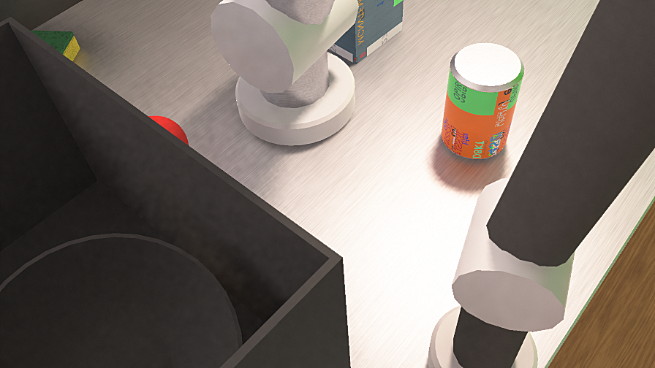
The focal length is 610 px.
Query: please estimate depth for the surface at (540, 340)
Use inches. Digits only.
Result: 21.4
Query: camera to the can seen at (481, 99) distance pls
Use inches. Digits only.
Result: 23.8
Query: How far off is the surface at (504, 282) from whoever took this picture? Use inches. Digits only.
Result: 13.9
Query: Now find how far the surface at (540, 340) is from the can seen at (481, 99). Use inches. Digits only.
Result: 9.3
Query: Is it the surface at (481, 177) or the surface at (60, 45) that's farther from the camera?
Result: surface at (60, 45)
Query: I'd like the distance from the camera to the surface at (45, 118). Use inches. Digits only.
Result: 23.5
